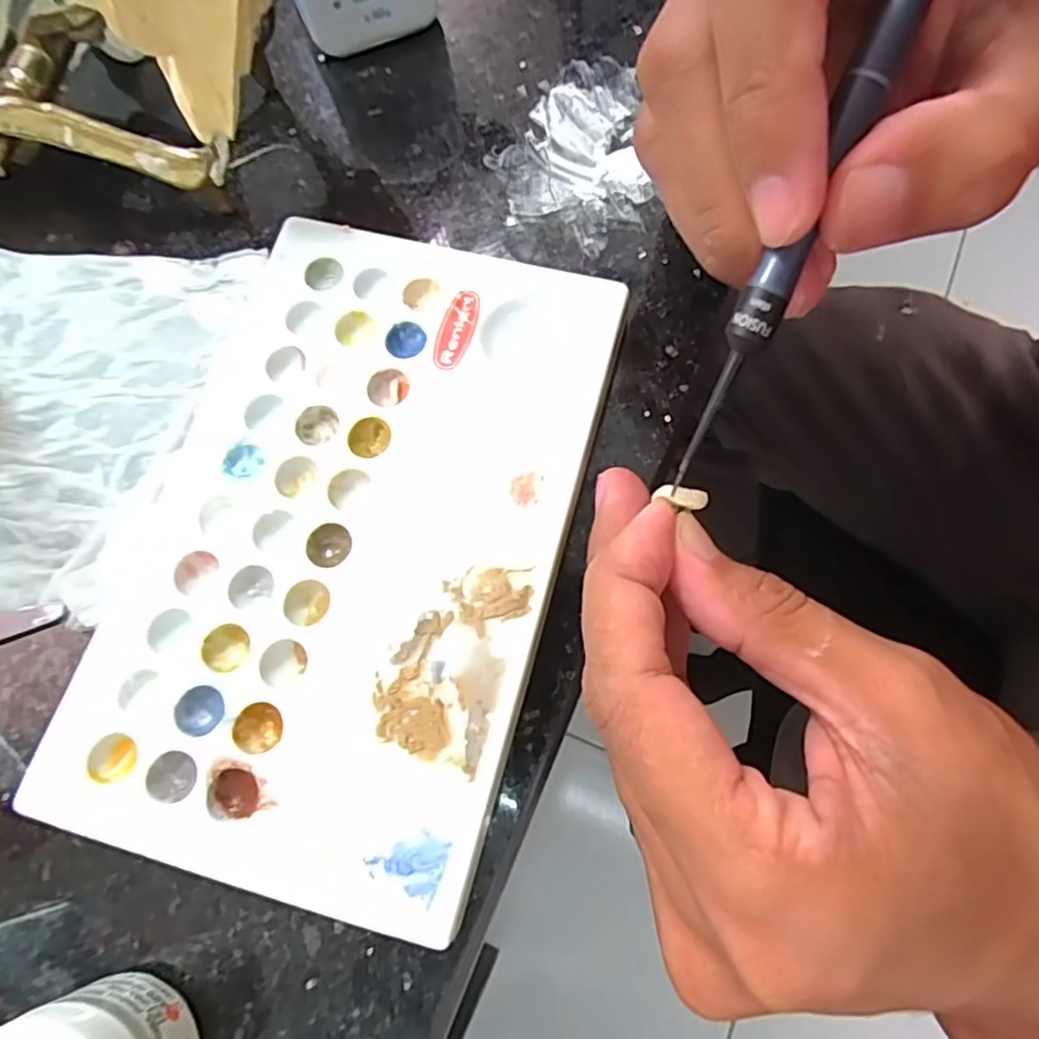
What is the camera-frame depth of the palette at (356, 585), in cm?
15.2
